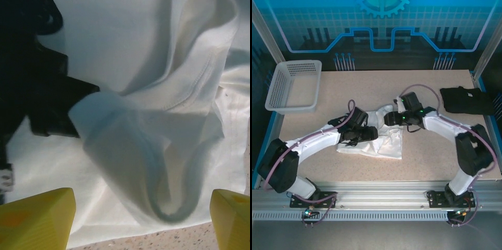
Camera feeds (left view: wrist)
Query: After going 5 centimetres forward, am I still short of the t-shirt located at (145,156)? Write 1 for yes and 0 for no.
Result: 0
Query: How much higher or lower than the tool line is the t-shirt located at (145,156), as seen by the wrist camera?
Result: Up by 0.6 centimetres.
